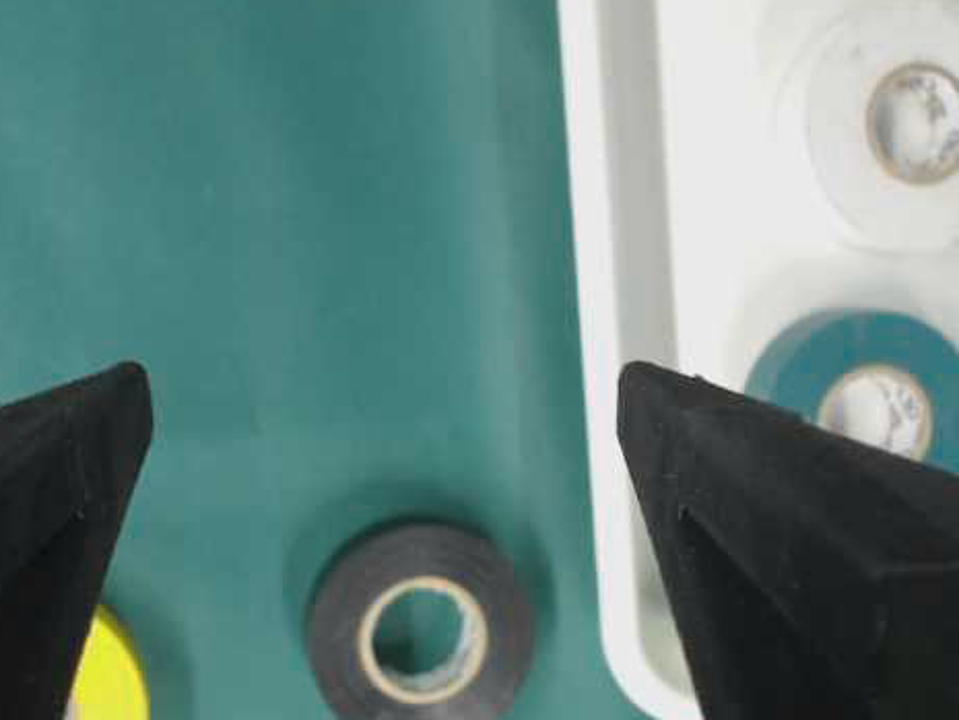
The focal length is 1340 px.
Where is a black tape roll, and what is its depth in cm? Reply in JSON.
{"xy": [436, 710], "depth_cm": 38.7}
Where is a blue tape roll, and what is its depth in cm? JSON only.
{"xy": [830, 349], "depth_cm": 39.8}
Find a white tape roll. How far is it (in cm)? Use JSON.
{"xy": [916, 93], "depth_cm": 41.3}
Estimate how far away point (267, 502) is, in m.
0.391
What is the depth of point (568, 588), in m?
0.407
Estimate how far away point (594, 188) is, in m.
0.363
